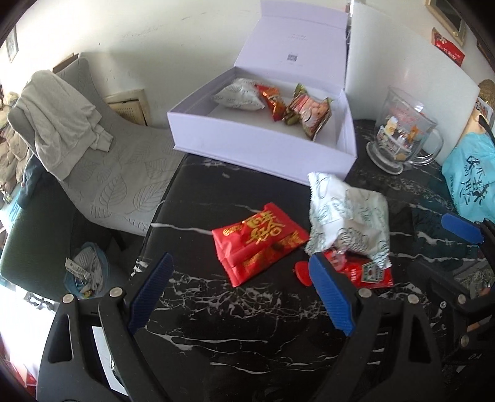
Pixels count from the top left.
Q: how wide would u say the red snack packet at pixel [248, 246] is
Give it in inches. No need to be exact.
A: 2 in
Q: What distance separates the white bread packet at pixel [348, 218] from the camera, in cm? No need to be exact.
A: 14 cm
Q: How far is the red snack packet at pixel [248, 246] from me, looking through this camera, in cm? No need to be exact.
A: 15 cm
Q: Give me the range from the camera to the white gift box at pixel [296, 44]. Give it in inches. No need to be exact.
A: 12 in
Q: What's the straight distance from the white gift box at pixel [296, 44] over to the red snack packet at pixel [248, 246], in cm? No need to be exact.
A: 42 cm
